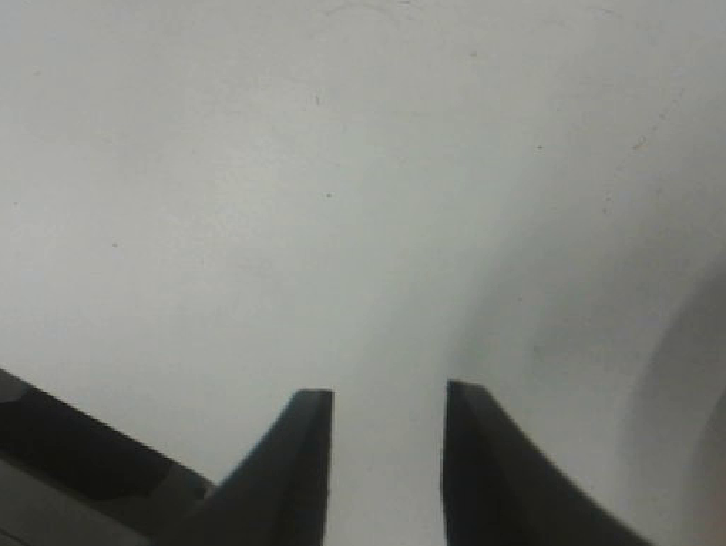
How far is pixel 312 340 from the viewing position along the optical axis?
243 millimetres

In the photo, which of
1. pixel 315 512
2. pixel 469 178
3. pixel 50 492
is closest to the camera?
pixel 315 512

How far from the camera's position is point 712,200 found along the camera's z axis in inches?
8.84

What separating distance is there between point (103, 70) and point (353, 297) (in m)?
0.11

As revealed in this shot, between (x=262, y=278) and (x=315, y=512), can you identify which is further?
(x=262, y=278)

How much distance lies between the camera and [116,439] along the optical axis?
254 millimetres

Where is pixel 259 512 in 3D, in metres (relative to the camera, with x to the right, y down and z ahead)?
(-0.011, 0.026, 0.080)

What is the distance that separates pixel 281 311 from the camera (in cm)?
24.2

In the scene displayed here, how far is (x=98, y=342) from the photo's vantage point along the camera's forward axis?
250 mm

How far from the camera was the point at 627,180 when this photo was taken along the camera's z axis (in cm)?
22.7

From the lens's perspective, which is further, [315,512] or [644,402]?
[644,402]

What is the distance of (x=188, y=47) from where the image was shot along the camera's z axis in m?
0.24

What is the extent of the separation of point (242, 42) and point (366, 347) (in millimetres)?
109

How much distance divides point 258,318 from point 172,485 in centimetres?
6.7

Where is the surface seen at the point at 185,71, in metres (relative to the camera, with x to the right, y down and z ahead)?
(-0.059, -0.067, 0.237)

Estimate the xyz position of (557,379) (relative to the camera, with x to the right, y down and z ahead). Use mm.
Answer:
(65, 35, 235)

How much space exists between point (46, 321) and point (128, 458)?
5.5cm

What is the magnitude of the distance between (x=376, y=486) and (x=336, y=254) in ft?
0.27

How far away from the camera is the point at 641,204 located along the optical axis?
0.23m

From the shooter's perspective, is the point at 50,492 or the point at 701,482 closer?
the point at 701,482

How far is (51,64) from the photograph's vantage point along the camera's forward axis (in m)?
0.24

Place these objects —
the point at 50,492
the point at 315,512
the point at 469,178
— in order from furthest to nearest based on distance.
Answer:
the point at 50,492, the point at 469,178, the point at 315,512
